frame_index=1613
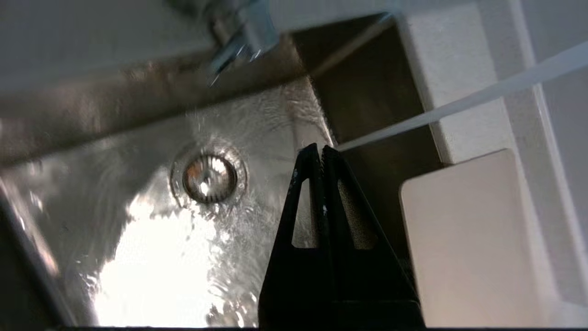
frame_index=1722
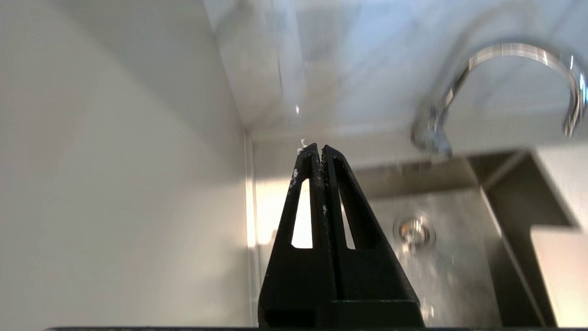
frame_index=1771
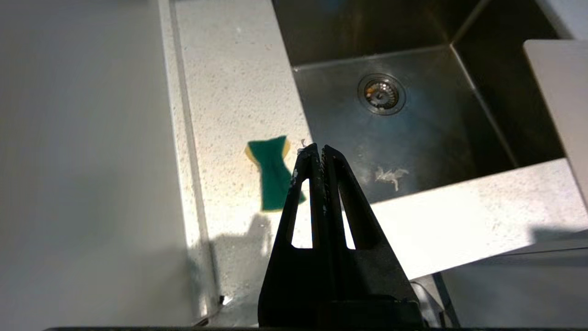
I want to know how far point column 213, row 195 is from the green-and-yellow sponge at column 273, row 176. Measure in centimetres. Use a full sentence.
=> Going straight from point column 213, row 195 to the green-and-yellow sponge at column 273, row 176 covers 8 cm.
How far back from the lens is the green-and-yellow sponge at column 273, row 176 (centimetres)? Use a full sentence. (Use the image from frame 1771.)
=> The camera is separated from the green-and-yellow sponge at column 273, row 176 by 37 cm.
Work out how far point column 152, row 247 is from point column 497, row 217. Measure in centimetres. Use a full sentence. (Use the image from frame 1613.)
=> The distance from point column 152, row 247 to point column 497, row 217 is 50 cm.
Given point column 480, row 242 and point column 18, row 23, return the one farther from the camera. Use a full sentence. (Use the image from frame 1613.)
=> From the camera's viewpoint, the farther of point column 480, row 242 and point column 18, row 23 is point column 480, row 242.
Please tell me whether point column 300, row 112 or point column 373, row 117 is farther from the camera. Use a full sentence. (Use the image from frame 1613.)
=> Given point column 300, row 112 and point column 373, row 117, the farther one from the lens is point column 300, row 112.
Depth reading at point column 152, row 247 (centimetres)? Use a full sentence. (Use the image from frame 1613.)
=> The z-distance from the camera to point column 152, row 247 is 44 cm.
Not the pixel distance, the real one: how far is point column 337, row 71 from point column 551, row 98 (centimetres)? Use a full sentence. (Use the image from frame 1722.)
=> The real-world distance between point column 337, row 71 and point column 551, row 98 is approximately 57 cm.
